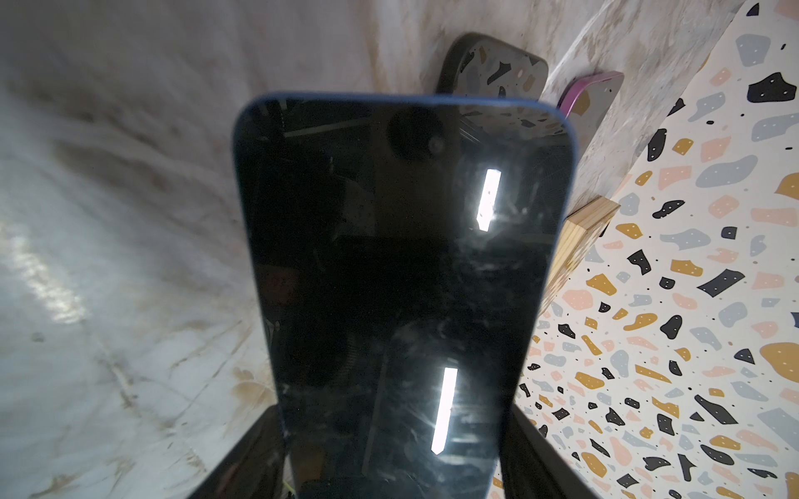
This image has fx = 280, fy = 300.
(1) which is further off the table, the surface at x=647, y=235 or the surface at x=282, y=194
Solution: The surface at x=647, y=235
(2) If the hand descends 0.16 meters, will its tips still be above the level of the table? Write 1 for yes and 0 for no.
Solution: 0
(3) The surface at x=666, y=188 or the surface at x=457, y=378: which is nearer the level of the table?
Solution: The surface at x=666, y=188
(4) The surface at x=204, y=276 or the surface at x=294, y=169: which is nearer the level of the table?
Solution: The surface at x=204, y=276
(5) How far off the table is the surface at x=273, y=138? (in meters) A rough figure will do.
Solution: 0.03 meters
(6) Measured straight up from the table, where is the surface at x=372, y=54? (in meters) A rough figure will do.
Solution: 0.00 meters
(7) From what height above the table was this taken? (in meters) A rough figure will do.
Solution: 0.09 meters
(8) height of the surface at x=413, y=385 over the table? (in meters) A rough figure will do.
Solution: 0.07 meters
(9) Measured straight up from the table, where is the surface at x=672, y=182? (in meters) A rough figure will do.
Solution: 0.05 meters
